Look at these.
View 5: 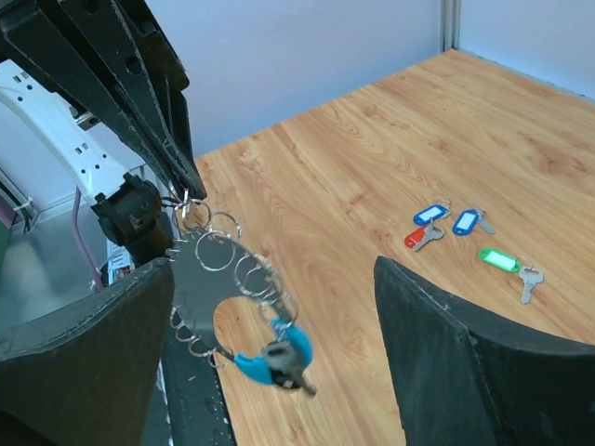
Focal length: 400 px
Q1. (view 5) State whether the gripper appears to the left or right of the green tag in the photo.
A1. left

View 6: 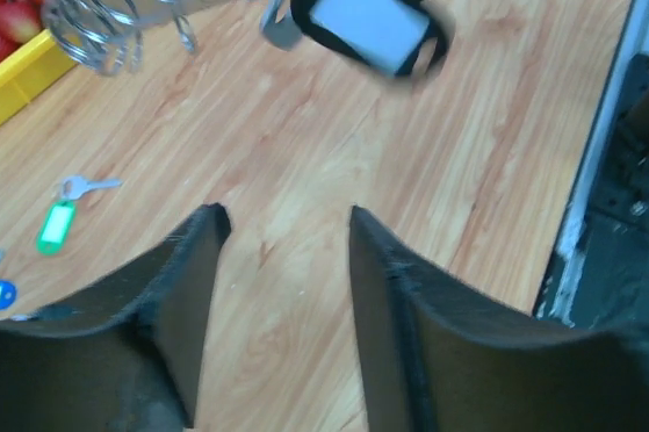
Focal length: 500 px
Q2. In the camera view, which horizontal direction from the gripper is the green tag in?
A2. left

